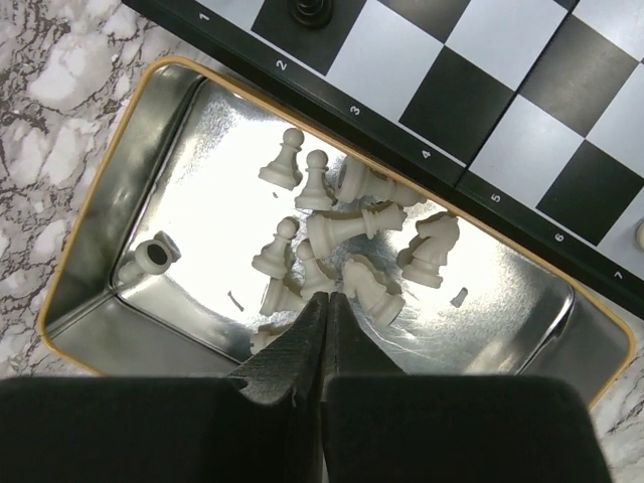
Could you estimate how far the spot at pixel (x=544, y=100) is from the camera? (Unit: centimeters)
15.6 centimeters

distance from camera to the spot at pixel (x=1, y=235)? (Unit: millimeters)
207 millimeters

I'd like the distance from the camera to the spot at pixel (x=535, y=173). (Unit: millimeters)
164 millimeters

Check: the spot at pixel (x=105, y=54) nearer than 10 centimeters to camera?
no

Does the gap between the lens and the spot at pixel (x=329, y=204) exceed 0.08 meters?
yes

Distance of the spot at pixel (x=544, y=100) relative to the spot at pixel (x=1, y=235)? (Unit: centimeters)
23.9 centimeters

